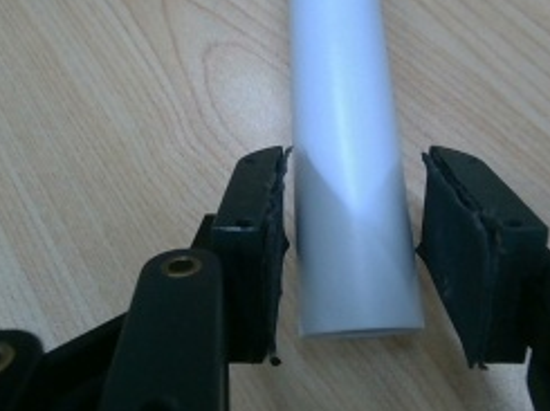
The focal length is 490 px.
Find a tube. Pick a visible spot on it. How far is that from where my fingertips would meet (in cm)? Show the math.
Where the fingertips would meet: at (351, 192), depth ≈ 11.2 cm
Tube: at (355, 248), depth ≈ 8.7 cm
Forward = object depth - fingertip depth = 8.7 - 11.2 = -2.5 cm
Right of the fingertips ≈ -0.1 cm
Down from the fingertips ≈ 0.8 cm
Distance = √(forward² + right² + down²) = √((-2.5)² + (-0.1)² + 0.8²) = 2.6 cm
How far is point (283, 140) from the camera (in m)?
0.131
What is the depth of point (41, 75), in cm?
14.6
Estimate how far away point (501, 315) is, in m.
0.073
